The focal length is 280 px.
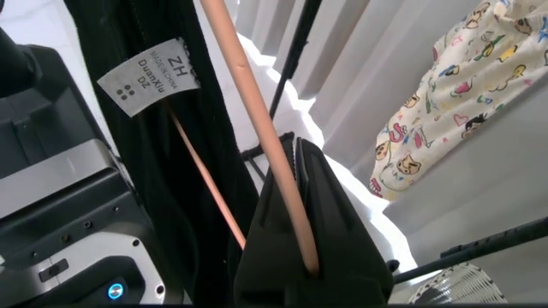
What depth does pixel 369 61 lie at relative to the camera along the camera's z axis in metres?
1.134

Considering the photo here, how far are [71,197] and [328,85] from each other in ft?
4.064

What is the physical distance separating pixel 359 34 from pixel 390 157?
711 mm

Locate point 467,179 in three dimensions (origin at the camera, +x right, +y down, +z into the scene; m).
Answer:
(0.688, 0.089, 0.958)

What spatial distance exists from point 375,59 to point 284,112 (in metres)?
0.525

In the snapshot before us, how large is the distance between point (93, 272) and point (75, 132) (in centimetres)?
18.8

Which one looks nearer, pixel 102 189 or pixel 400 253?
pixel 102 189

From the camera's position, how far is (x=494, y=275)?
96.3 centimetres

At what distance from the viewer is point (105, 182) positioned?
1.162 feet

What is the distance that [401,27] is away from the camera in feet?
3.220

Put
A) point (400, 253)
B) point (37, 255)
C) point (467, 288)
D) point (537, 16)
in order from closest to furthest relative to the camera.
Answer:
point (37, 255) < point (537, 16) < point (467, 288) < point (400, 253)

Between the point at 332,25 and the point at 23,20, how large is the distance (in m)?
1.567

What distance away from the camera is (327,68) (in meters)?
1.350

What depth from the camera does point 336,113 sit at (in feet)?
4.567

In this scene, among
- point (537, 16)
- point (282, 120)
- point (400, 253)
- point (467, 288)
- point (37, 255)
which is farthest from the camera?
point (282, 120)

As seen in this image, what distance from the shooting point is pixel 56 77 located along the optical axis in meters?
0.408

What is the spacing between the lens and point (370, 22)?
1.079m

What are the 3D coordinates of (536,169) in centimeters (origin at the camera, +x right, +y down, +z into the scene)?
(76.5, 4.6, 78.4)

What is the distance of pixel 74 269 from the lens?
0.304 m

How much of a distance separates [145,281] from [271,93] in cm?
129.7

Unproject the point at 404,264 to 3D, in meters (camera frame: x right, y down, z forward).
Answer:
(0.555, 0.464, 1.145)

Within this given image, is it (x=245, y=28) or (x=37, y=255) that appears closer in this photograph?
(x=37, y=255)

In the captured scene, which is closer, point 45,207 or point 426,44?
point 45,207
